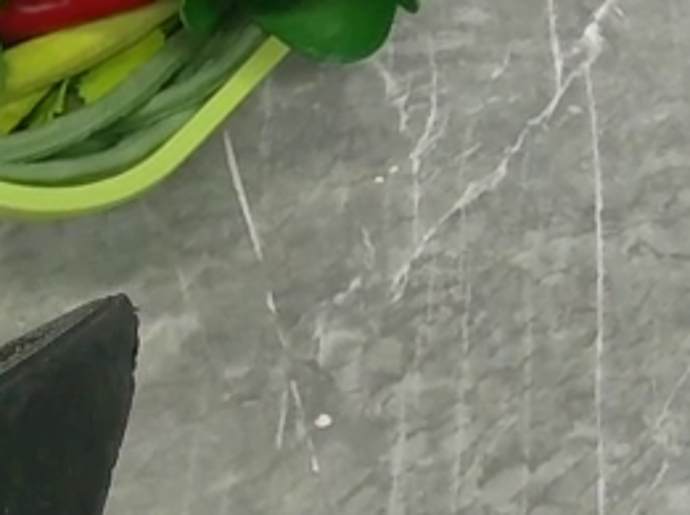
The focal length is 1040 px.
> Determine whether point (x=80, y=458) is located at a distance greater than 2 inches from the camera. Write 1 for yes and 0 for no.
1
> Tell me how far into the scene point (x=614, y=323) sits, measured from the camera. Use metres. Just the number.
0.520
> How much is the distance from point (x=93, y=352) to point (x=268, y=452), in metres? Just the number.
0.308
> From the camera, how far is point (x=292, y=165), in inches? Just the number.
19.2
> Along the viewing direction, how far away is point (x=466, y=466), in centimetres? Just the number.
46.6
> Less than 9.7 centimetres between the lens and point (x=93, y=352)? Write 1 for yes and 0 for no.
0
